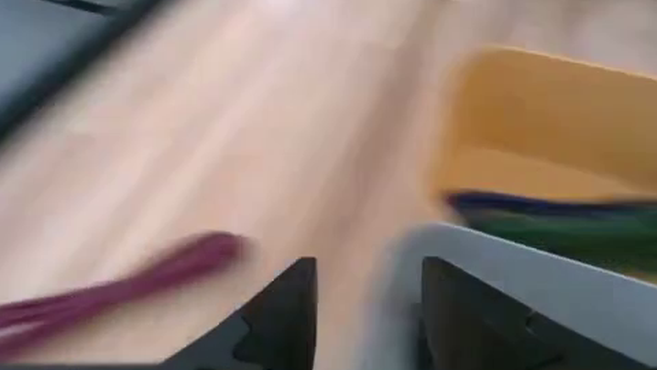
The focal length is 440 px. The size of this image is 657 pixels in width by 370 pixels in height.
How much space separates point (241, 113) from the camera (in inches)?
14.41

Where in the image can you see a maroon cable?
[96,302]

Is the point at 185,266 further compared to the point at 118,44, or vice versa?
the point at 118,44

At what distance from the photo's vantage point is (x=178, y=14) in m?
0.46

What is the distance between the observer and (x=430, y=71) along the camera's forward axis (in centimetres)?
39.9

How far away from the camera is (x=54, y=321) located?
0.24 meters

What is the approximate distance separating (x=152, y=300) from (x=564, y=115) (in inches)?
11.25

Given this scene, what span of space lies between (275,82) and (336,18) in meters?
0.12

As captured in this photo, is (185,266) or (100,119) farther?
(100,119)

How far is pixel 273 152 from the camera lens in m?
0.34

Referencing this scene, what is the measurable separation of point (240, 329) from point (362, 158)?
0.27m

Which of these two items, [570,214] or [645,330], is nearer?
[645,330]

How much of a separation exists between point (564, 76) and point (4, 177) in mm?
391

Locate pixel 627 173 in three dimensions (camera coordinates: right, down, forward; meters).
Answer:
(0.205, -0.008, 0.300)

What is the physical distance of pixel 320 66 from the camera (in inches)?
15.91

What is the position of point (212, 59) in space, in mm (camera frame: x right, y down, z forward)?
(-106, -115, 413)

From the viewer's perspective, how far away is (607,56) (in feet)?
1.35

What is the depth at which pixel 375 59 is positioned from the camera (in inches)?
16.18
